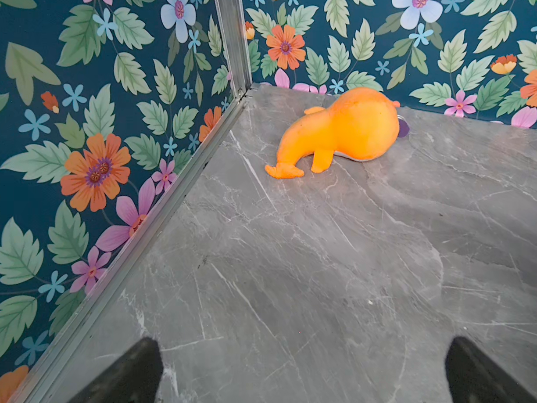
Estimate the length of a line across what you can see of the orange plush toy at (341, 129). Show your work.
Real size ~ 18.7 cm
Opposite edges: (279, 145), (397, 115)
Size in the image = sqrt((397 - 279)**2 + (145 - 115)**2) = 122 px
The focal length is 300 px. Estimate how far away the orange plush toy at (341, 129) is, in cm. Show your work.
Distance from the camera = focal length * real size / size in the image = 300 * 18.7 / 122 = 46.0 cm
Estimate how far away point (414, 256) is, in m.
0.387
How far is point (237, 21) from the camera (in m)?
0.597
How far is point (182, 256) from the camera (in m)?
0.388
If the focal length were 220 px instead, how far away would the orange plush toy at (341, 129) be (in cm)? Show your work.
Distance from the camera = focal length * real size / size in the image = 220 * 18.7 / 122 = 33.7 cm
